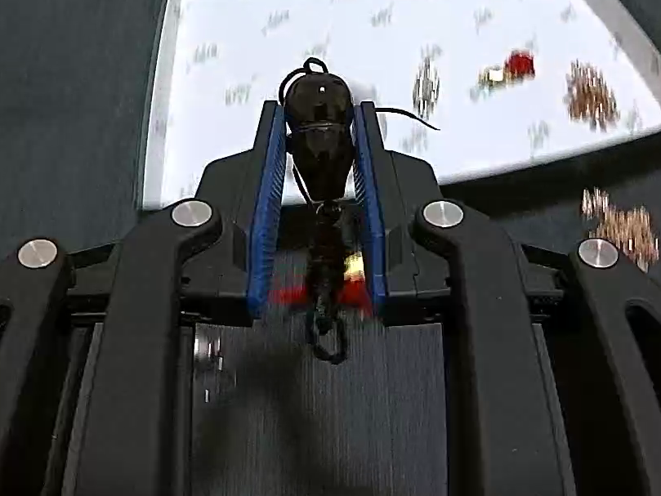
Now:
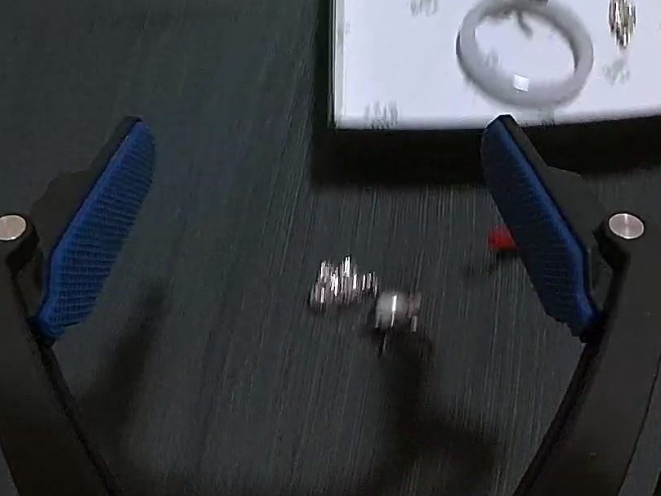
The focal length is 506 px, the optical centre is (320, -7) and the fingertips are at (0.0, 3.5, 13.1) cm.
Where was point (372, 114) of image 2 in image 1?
[180, 196]
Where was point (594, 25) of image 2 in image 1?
[397, 101]
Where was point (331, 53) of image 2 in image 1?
[145, 146]
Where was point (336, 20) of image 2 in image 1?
[152, 117]
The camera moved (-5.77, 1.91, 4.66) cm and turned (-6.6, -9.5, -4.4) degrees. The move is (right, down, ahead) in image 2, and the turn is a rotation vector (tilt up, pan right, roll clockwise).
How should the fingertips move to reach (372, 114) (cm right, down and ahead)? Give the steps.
Same point in image 1: (180, 196)
Lens distortion: too large to triangulate
Depth ≈ 21.6 cm
Right of the camera ≈ 2.3 cm
Down from the camera ≈ 5.3 cm
From the fingertips = (right, down, depth) - fingertips = (2.3, 5.3, 21.6) - (0.0, 3.5, 13.1) = (2.3, 1.8, 8.5) cm
Between the fingers? no
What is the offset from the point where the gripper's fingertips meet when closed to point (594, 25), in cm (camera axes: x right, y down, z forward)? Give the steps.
Same point in image 1: (397, 101)
Lens distortion: too large to triangulate
Depth ≈ 24.7 cm
Right of the camera ≈ 15.0 cm
Down from the camera ≈ 1.8 cm
From the fingertips = (right, down, depth) - fingertips = (15.0, 1.8, 24.7) - (0.0, 3.5, 13.1) = (15.0, -1.7, 11.6) cm
Between the fingers? no
